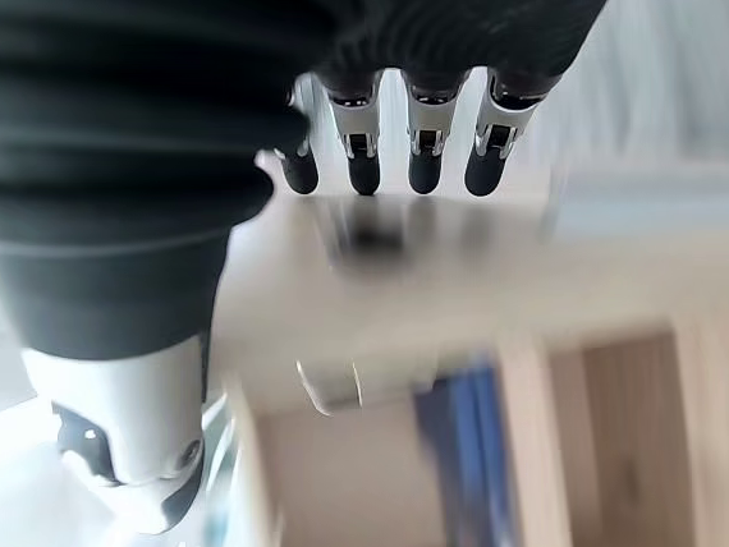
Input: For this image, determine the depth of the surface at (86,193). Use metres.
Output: 0.046 m, roughly.
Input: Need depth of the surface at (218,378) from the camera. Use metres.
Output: Its depth is about 0.078 m.
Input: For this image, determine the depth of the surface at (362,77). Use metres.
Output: Depth: 0.092 m.
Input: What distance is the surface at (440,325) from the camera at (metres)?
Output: Somewhere near 0.087 m.
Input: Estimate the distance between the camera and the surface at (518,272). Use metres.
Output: Around 0.101 m.
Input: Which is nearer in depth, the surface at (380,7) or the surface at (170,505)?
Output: The surface at (380,7), by the look of it.
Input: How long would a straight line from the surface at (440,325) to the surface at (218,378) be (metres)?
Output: Close to 0.047 m.
